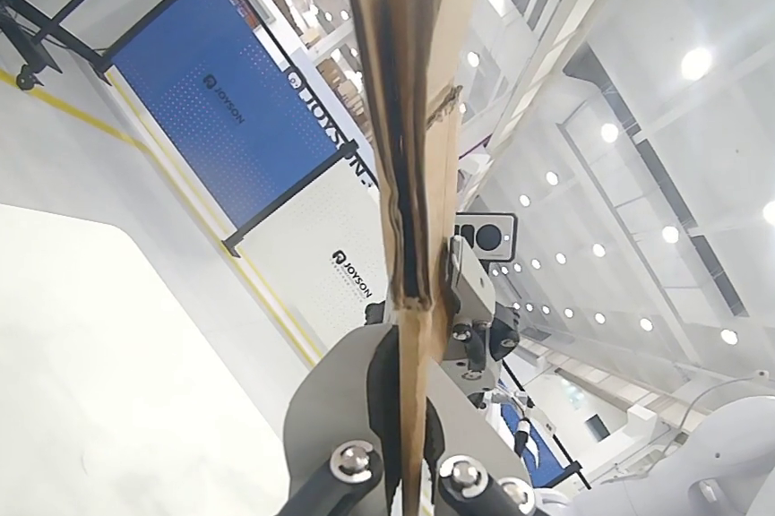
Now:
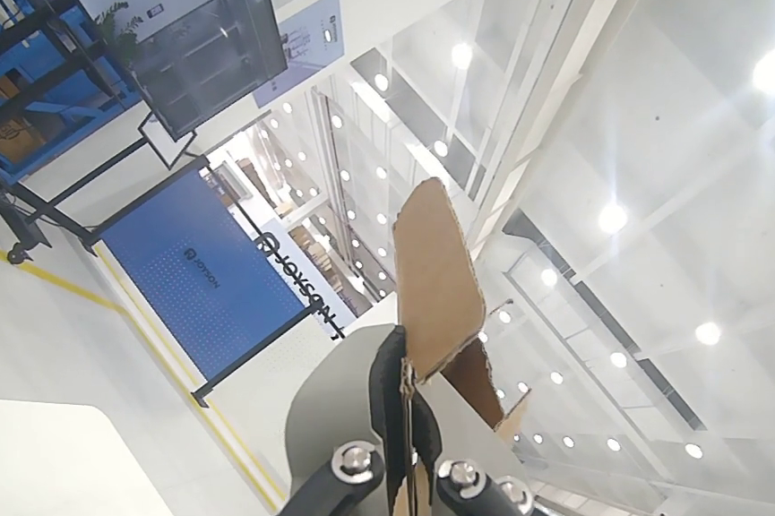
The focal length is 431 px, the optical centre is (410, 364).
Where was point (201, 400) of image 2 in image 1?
[232, 249]
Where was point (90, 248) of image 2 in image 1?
[102, 75]
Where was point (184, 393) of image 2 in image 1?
[214, 241]
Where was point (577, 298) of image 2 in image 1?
[637, 160]
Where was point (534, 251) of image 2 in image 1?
[597, 99]
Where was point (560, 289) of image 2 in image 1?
[619, 148]
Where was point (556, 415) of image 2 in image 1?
[592, 290]
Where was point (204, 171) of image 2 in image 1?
out of view
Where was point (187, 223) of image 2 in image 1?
[203, 45]
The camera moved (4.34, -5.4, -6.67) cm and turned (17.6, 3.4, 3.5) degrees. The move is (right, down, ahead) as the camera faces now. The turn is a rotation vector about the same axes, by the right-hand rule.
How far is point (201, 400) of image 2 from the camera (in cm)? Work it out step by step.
Match in image 1: (232, 249)
Lens distortion: small
Corrected for the turn = (232, 249) rotated by (-17.6, -3.4, -3.5) degrees = (204, 395)
Shift in y = 395 - 400 = -5 px, too small to triangulate
Depth by eye: about 306.0 cm
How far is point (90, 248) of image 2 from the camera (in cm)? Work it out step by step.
Match in image 1: (102, 75)
Lens distortion: too large to triangulate
Depth by eye: about 322.5 cm
